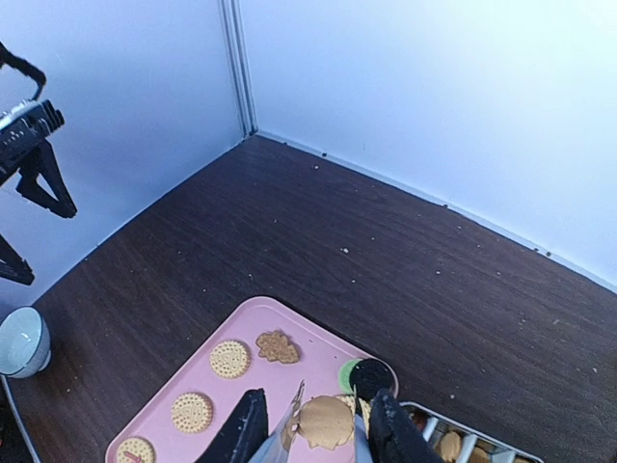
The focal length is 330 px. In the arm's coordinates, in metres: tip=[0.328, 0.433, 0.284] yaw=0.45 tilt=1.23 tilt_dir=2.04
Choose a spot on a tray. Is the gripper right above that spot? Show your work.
Tray: pixel (324, 352)
Spot straight below the gripper: (319, 406)
Gap right in the image ~ -0.007 m
Gap up in the image ~ 0.138 m
Image right, in the arm's axes = (cos(yaw), sin(yaw)) = (cos(0.45), sin(0.45)) = (0.900, 0.435)
Image up, in the arm's axes = (-sin(yaw), cos(yaw)) = (-0.435, 0.900)
Move = gap right * image right + gap up * image up = -0.007 * (0.900, 0.435) + 0.138 * (-0.435, 0.900) = (-0.066, 0.121) m
New position = tip + move = (0.328, 0.433) + (-0.066, 0.121) = (0.262, 0.554) m
Distance to move = sqrt((-0.066)**2 + 0.121**2) = 0.138 m
Lined up (within 0.02 m)? 0.138 >= 0.02, so no
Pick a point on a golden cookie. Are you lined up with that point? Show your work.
Golden cookie: pixel (229, 357)
Spot straight below the gripper: (319, 406)
Gap right in the image ~ -0.117 m
Gap up in the image ~ 0.126 m
Image right, in the arm's axes = (cos(yaw), sin(yaw)) = (cos(0.45), sin(0.45)) = (0.900, 0.435)
Image up, in the arm's axes = (-sin(yaw), cos(yaw)) = (-0.435, 0.900)
Move = gap right * image right + gap up * image up = -0.117 * (0.900, 0.435) + 0.126 * (-0.435, 0.900) = (-0.160, 0.063) m
New position = tip + move = (0.328, 0.433) + (-0.160, 0.063) = (0.168, 0.496) m
Distance to move = sqrt((-0.160)**2 + 0.063**2) = 0.172 m
Lined up (within 0.02 m)? 0.172 >= 0.02, so no
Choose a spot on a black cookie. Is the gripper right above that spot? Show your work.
Black cookie: pixel (371, 375)
Spot straight below the gripper: (319, 406)
Gap right in the image ~ 0.044 m
Gap up in the image ~ 0.099 m
Image right, in the arm's axes = (cos(yaw), sin(yaw)) = (cos(0.45), sin(0.45)) = (0.900, 0.435)
Image up, in the arm's axes = (-sin(yaw), cos(yaw)) = (-0.435, 0.900)
Move = gap right * image right + gap up * image up = 0.044 * (0.900, 0.435) + 0.099 * (-0.435, 0.900) = (-0.003, 0.108) m
New position = tip + move = (0.328, 0.433) + (-0.003, 0.108) = (0.325, 0.541) m
Distance to move = sqrt((-0.003)**2 + 0.108**2) = 0.108 m
Lined up (within 0.02 m)? 0.108 >= 0.02, so no
